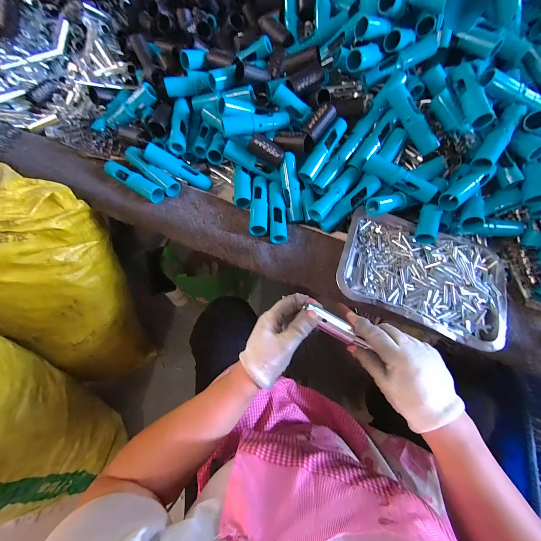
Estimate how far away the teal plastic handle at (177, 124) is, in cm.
45.8
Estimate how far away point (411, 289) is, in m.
0.370
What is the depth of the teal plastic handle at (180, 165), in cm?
45.2
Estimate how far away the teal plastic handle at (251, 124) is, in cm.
42.0
